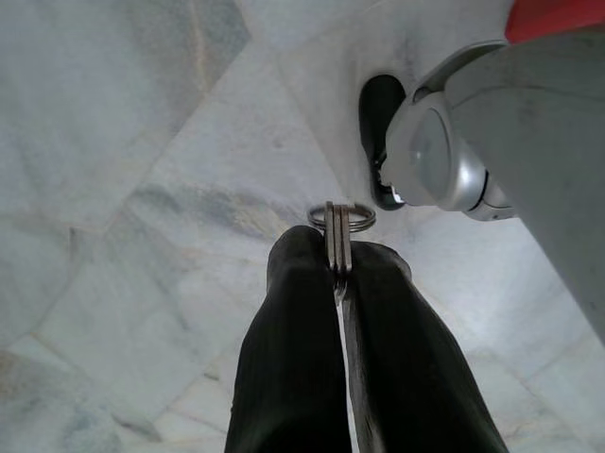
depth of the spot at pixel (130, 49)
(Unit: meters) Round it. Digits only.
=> 0.60
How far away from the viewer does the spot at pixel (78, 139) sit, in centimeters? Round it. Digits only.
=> 65
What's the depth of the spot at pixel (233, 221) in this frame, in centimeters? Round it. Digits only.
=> 66
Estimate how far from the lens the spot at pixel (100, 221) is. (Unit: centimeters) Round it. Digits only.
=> 69
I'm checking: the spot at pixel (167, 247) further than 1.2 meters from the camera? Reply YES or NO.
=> NO
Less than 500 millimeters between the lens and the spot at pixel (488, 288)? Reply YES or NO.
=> NO
